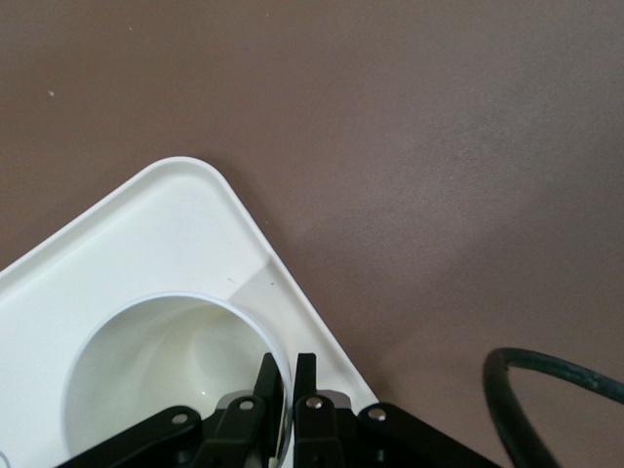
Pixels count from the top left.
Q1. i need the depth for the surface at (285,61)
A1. 22.8 cm

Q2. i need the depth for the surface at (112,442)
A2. 9.9 cm

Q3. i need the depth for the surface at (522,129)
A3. 21.2 cm

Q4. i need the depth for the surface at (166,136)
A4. 22.7 cm

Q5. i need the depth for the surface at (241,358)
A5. 20.1 cm

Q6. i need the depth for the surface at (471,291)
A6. 20.3 cm

